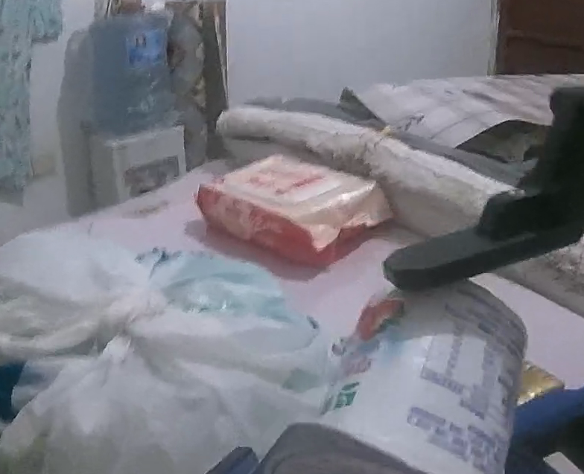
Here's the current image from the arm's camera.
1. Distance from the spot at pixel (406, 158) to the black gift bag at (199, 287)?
The camera can't see the black gift bag from here.
